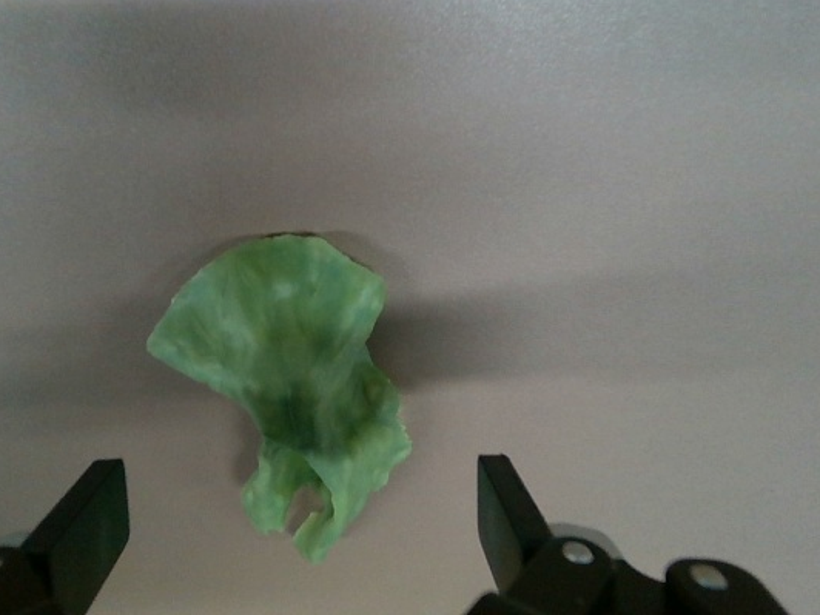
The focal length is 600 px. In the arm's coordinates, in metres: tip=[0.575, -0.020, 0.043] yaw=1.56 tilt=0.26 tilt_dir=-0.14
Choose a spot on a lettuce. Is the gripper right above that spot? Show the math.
Lettuce: pixel (293, 392)
Spot straight below the gripper: (310, 408)
Error right in the image ≈ -0.005 m
Error up in the image ≈ 0.005 m
Image right, in the arm's axes = (cos(yaw), sin(yaw)) = (cos(1.56), sin(1.56)) = (0.011, 1.000)
Image up, in the arm's axes = (-sin(yaw), cos(yaw)) = (-1.000, 0.011)
Move = error right * image right + error up * image up = -0.005 * (0.011, 1.000) + 0.005 * (-1.000, 0.011) = (-0.005, -0.005) m
Target = tip + move = (0.575, -0.020) + (-0.005, -0.005) = (0.570, -0.025) m
Distance to move = sqrt((-0.005)^2 + (-0.005)^2) = 0.007 m
Lined up (within 0.02 m)? 0.007 < 0.02, so yes
